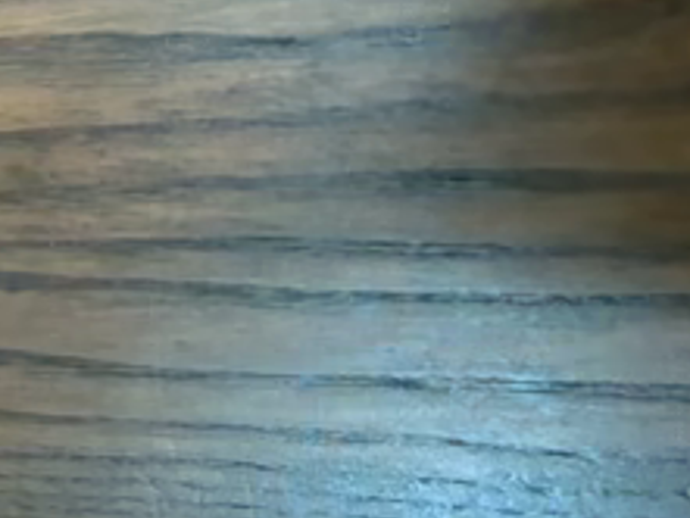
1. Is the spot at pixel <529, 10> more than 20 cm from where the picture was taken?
No
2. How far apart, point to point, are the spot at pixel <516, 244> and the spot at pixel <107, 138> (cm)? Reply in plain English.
4.1 cm
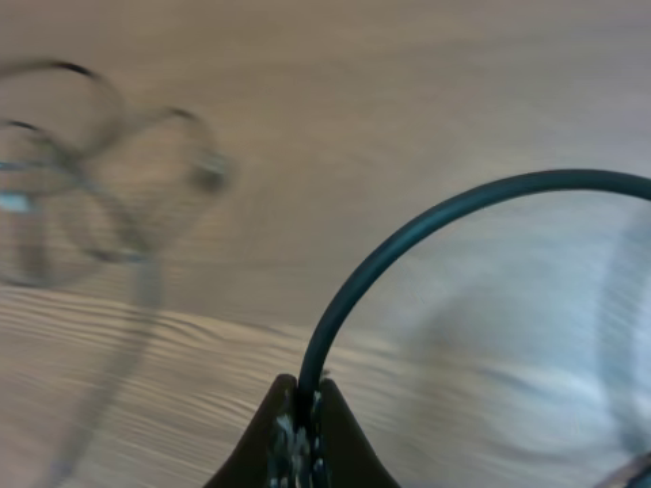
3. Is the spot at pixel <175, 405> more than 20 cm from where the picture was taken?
Yes
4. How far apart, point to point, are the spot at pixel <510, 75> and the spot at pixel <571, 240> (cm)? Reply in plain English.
10.8 cm
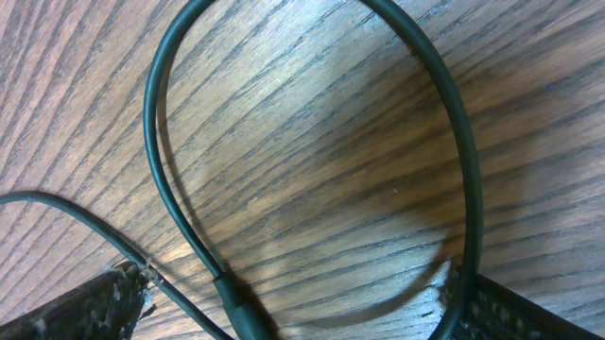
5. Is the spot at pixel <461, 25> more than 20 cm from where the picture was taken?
No
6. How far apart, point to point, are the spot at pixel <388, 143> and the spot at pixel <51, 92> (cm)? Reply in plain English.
13.4 cm
